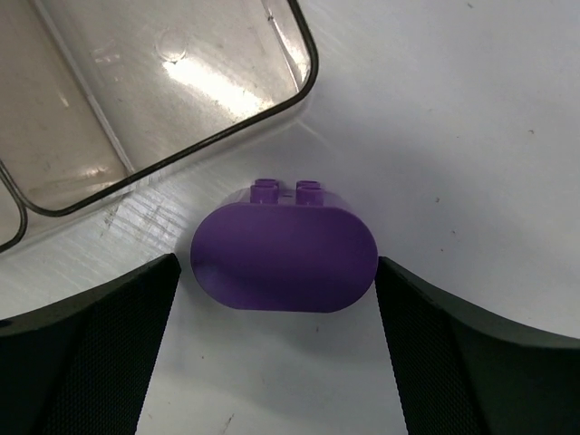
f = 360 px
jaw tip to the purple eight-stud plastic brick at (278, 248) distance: 1.4 in
